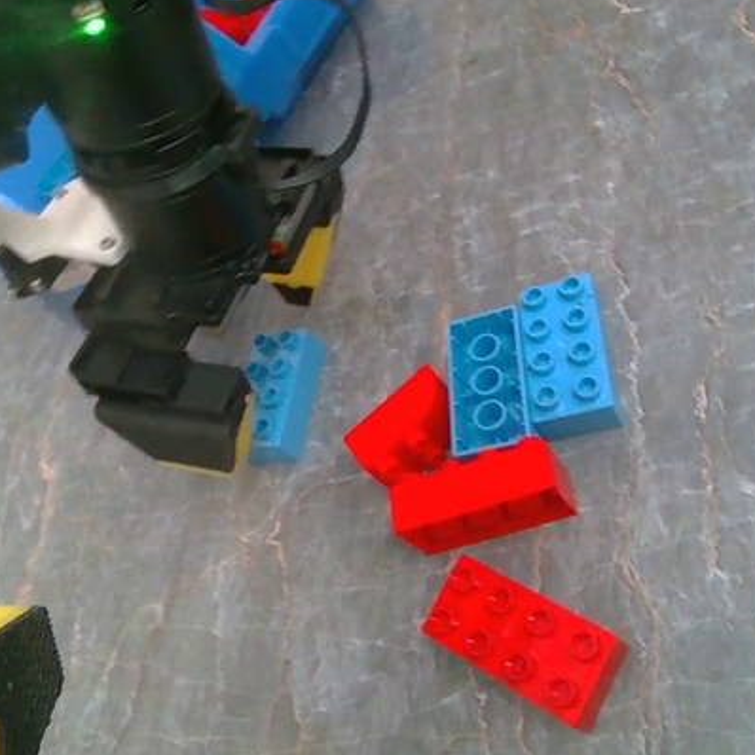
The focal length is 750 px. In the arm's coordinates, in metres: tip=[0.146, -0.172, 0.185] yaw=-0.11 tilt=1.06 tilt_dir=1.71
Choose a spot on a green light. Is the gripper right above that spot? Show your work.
Green light: pixel (93, 27)
Spot straight below the gripper: (664, 751)
Offset right in the picture ~ -0.092 m
Offset up in the picture ~ 0.172 m
Picture right, in the arm's axes = (cos(yaw), sin(yaw)) = (cos(-0.11), sin(-0.11)) = (0.994, -0.110)
Picture up, in the arm's axes = (-sin(yaw), cos(yaw)) = (0.110, 0.994)
Move = offset right * picture right + offset up * picture up = -0.092 * (0.994, -0.110) + 0.172 * (0.110, 0.994) = (-0.073, 0.181) m
Goal = tip + move = (0.146, -0.172) + (-0.073, 0.181) = (0.073, 0.009) m
Length of the move = sqrt((-0.073)**2 + 0.181**2) = 0.195 m
Lined up (within 0.02 m)? 0.195 >= 0.02, so no
